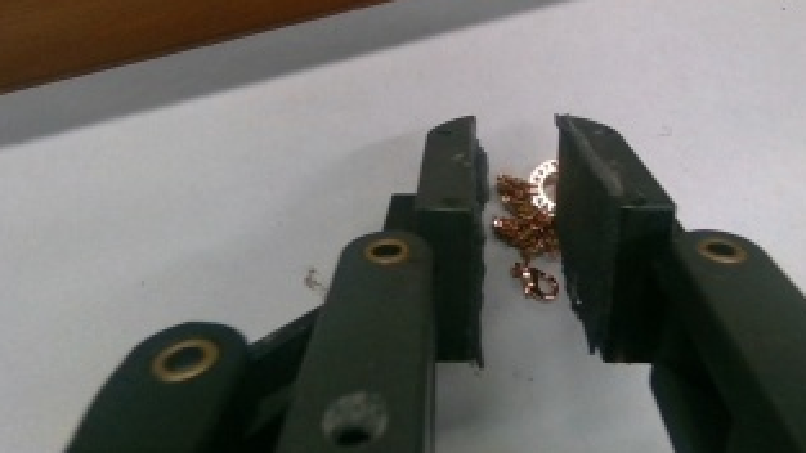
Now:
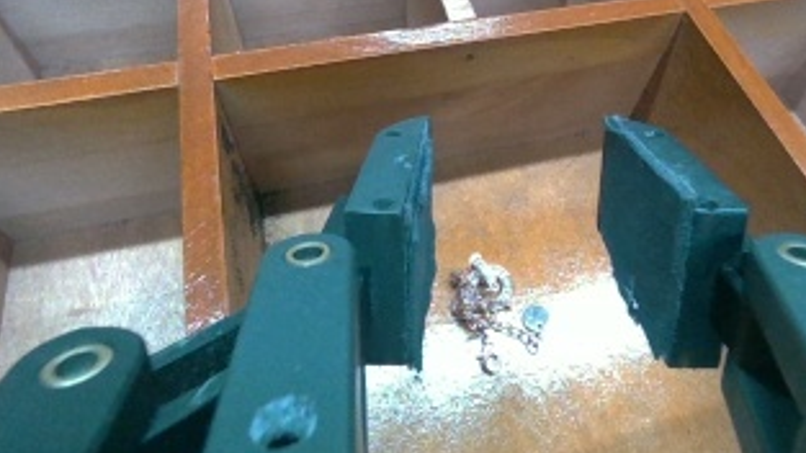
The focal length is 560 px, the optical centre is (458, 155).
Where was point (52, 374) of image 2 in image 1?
on the gripper
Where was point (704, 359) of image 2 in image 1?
on the gripper
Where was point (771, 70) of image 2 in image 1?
out of view
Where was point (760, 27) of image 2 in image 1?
out of view
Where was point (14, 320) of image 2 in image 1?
out of view
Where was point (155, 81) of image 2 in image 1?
out of view
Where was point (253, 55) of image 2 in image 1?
out of view
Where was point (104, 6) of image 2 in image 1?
out of view
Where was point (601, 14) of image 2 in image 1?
out of view
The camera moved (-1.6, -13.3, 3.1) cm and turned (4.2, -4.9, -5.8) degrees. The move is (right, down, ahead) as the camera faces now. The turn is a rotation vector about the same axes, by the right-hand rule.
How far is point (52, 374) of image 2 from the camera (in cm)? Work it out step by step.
Same point in image 1: it moves with the camera, so can't triangulate
Depth: about 5.3 cm
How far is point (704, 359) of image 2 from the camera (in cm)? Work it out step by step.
Same point in image 1: it moves with the camera, so can't triangulate
Depth: about 7.8 cm
